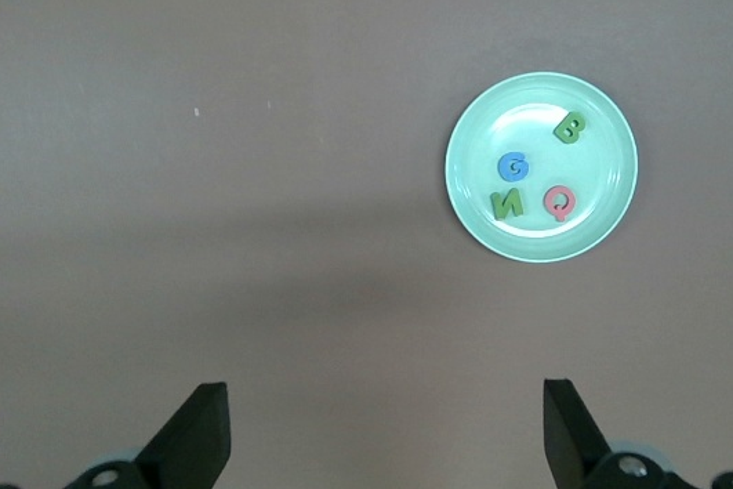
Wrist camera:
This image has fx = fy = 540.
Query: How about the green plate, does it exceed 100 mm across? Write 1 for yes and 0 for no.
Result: 1
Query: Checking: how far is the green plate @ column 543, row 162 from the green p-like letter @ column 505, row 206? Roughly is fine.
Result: Roughly 62 mm.
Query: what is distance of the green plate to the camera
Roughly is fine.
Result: Roughly 572 mm.
